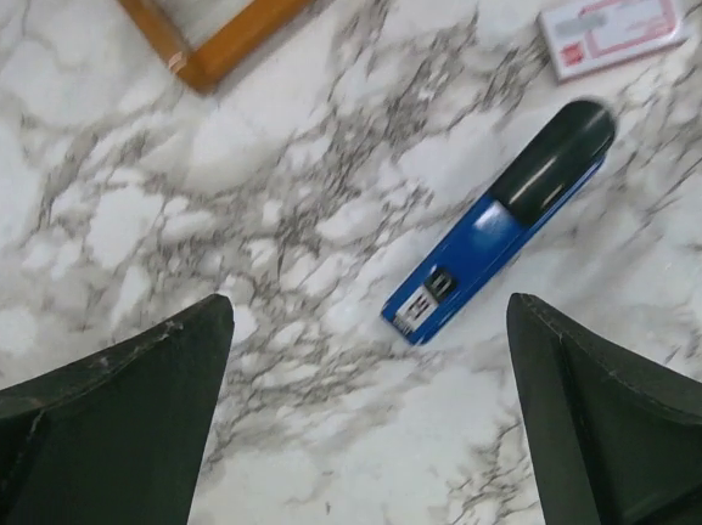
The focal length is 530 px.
Seen from the wrist camera, the stapler at <559, 159> is offset from the fingertips by 79 mm right.
Along the camera's viewing axis, the pink-and-white box at <617, 26> is 276 mm out.
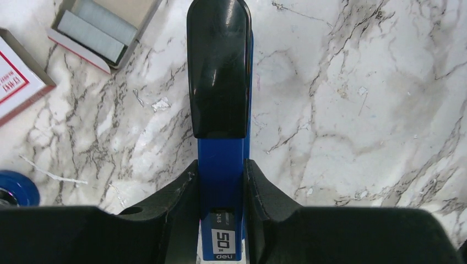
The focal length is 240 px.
Seen from the wrist camera, the box at <26, 83> is offset from the fingertips by 111 mm left.
Along the camera's viewing axis, the box at <26, 83> is 133 mm out.
